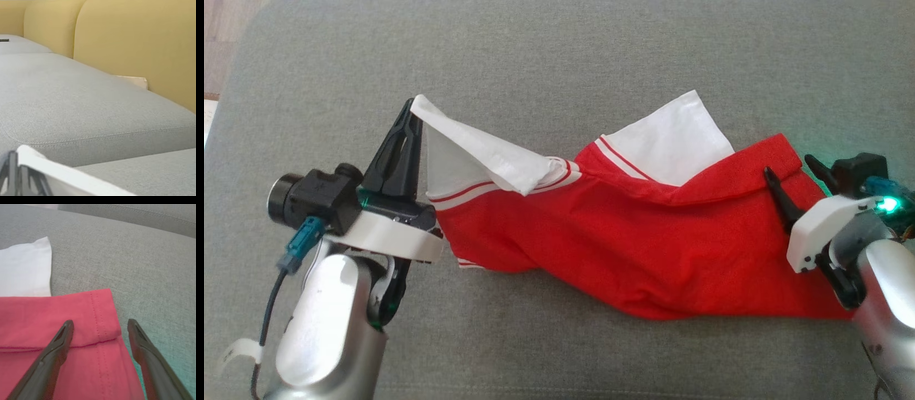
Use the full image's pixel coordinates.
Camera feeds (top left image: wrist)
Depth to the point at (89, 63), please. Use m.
1.53

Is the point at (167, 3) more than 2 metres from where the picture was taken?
No

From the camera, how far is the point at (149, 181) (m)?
0.41

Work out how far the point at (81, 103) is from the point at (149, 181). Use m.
0.38

